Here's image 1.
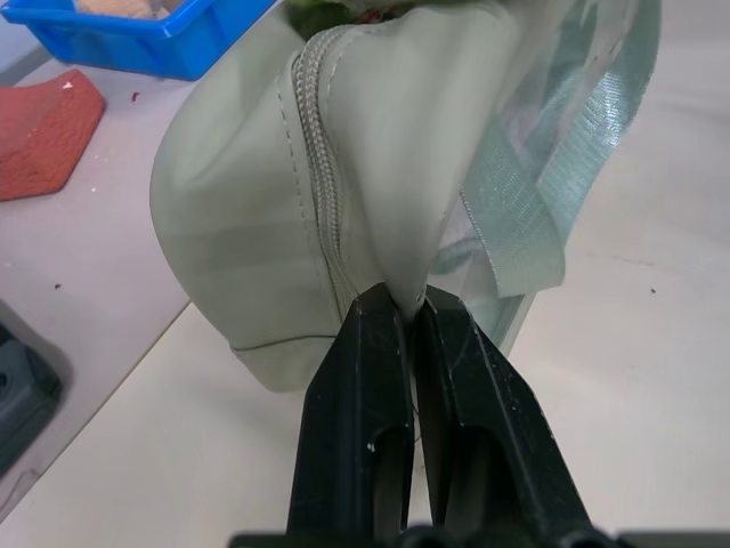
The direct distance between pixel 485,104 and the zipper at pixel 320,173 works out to 3.8cm.
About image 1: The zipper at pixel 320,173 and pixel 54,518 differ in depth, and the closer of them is the zipper at pixel 320,173.
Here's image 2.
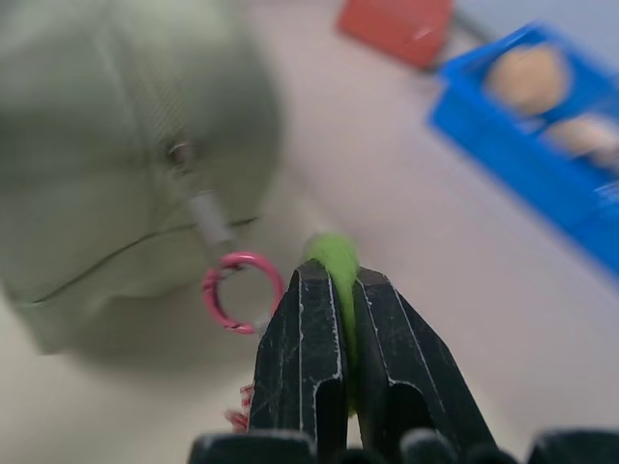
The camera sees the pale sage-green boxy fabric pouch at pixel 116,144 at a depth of 11.4cm.
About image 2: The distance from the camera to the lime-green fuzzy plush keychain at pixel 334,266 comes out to 8.5cm.
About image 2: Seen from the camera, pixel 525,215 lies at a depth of 34.7cm.
